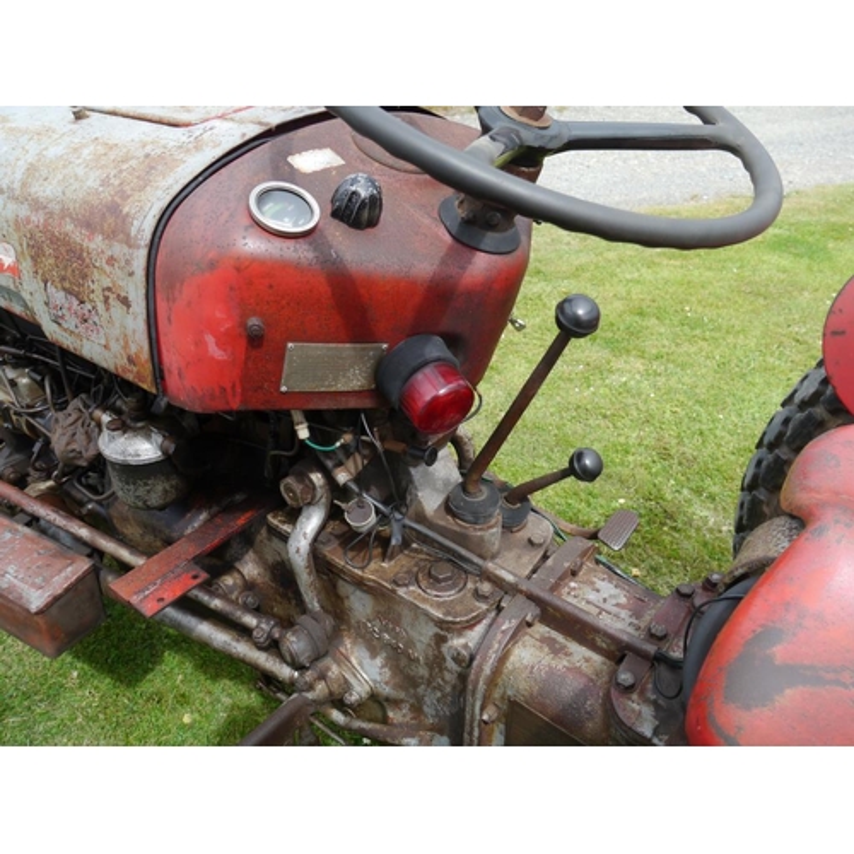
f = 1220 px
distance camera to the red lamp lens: 1.40m
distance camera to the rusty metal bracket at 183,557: 1.65m
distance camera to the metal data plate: 1.43m
